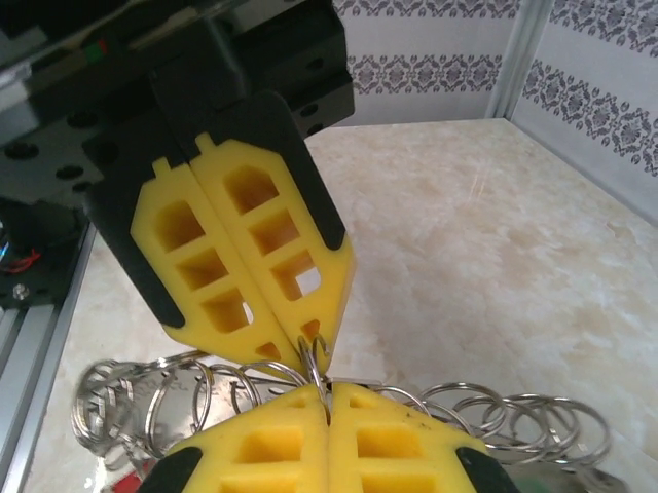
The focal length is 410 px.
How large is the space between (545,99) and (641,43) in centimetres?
18.0

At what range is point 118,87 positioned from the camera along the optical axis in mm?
89

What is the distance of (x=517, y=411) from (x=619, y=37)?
23.64 inches

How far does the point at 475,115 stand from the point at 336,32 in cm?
83.7

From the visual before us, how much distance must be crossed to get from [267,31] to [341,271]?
67 mm

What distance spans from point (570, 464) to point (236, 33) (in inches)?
13.99

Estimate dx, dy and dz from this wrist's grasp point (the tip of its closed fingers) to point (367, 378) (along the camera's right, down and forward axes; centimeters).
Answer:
(3.2, 7.3, 24.9)

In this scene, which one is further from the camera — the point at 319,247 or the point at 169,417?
the point at 169,417

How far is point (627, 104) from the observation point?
598 mm

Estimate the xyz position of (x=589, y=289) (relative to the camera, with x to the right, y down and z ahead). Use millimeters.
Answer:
(285, 42, 439)

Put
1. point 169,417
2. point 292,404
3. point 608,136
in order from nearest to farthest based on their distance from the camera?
point 292,404
point 169,417
point 608,136

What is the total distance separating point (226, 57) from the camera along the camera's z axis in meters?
0.088

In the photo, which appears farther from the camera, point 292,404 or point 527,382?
point 527,382

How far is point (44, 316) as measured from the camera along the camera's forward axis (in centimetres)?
37.4

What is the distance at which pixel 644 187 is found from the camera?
1.925 feet

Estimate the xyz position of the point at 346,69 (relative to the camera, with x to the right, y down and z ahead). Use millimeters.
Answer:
(6, -58, 128)

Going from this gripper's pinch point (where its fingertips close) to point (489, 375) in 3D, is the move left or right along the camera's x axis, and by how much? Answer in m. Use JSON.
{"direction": "right", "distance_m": 0.139}

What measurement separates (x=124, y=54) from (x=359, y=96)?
0.725 metres

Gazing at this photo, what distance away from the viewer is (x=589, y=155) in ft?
2.195

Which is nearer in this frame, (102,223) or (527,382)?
(102,223)

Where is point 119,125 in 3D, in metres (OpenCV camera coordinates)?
(-0.049, -0.029, 0.093)

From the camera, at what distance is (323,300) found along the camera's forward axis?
9.8 cm

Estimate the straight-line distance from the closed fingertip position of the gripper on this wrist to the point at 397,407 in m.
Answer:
0.021

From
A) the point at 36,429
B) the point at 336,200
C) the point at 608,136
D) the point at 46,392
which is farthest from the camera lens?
the point at 608,136

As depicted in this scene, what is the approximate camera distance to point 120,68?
90 millimetres

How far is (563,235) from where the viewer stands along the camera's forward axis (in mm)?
510

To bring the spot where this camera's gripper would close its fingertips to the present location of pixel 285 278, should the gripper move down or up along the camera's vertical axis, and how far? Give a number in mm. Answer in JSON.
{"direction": "up", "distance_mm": 28}
